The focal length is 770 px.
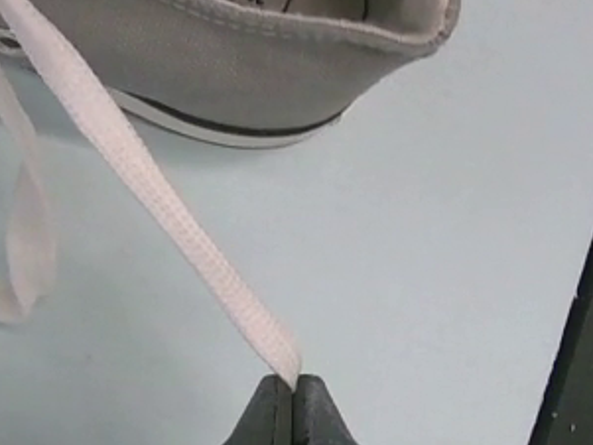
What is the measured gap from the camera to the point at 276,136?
0.208 metres

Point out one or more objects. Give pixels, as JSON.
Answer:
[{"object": "flat woven white lace", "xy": [156, 207]}]

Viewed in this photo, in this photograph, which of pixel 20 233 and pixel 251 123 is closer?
pixel 251 123

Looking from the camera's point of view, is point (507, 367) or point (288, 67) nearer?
point (288, 67)

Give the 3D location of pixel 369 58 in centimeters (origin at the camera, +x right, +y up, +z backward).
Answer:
(1.4, 3.1, -15.1)

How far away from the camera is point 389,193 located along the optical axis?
22.5 centimetres

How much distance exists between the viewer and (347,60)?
0.153 m

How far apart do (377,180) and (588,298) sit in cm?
8.0

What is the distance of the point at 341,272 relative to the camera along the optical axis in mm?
223

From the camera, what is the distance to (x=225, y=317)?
0.709 ft

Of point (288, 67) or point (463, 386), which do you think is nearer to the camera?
point (288, 67)

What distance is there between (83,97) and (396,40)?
56mm

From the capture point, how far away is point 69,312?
8.11 inches

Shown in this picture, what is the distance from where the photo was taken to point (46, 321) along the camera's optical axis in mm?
205

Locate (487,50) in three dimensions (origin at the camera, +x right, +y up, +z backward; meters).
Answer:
(0.056, 0.050, -0.230)

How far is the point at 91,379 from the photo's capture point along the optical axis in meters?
0.208

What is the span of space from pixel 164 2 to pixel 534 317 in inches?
5.94

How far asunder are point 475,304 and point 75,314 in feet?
0.386
